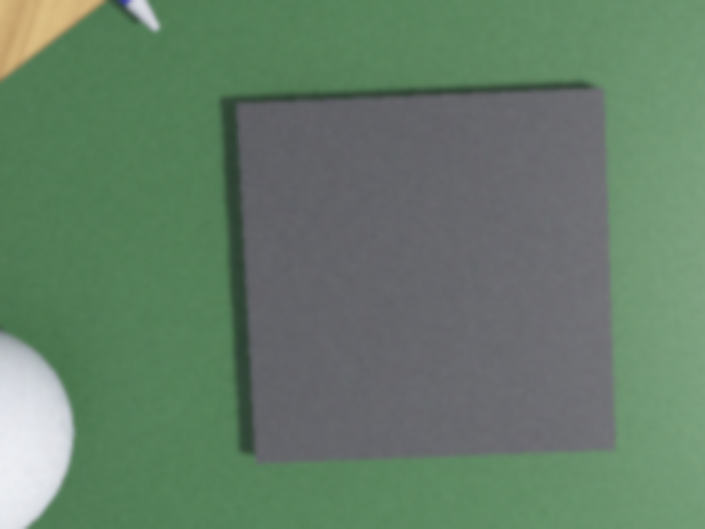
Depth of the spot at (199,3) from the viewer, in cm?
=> Approximately 31.4 centimeters.
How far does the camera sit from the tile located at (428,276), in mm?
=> Approximately 312 millimeters.
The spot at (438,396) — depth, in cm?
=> Approximately 31.6 centimeters.
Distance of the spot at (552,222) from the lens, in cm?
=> Approximately 30.8 centimeters.
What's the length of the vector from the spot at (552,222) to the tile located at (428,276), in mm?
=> Approximately 33 millimeters.
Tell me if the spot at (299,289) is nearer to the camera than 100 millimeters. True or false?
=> False.
